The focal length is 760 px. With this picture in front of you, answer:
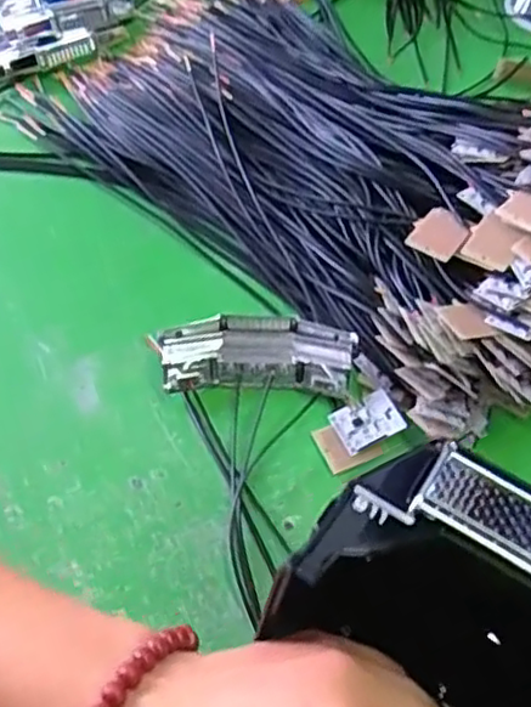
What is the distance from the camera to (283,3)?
58.3cm

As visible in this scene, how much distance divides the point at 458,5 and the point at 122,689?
1.769 feet

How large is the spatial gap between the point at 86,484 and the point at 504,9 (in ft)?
1.55

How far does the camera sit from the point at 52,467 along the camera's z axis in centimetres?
37.4

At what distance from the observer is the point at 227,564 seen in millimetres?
349

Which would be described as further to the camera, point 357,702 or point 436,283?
point 436,283

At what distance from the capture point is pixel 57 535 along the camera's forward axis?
1.165 feet

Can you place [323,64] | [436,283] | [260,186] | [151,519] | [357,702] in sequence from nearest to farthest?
1. [357,702]
2. [151,519]
3. [436,283]
4. [260,186]
5. [323,64]

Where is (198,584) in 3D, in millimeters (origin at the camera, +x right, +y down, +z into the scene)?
(-30, 106, 343)

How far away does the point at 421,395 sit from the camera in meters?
0.38

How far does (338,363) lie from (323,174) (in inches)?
4.99

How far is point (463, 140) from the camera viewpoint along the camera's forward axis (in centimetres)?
42.9

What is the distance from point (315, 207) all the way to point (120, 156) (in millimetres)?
140

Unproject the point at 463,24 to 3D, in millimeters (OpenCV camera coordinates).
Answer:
(148, -246, 573)

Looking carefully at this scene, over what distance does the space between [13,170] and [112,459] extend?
217 millimetres

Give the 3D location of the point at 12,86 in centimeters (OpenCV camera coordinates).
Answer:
(-17.2, -18.1, 52.1)

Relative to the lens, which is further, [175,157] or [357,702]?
[175,157]

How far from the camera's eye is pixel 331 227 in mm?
429

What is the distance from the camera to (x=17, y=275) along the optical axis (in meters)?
0.44

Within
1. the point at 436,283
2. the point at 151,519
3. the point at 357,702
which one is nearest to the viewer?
the point at 357,702

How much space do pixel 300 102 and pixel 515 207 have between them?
169 millimetres

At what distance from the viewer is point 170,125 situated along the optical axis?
1.596 ft

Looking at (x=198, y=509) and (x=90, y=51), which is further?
(x=90, y=51)
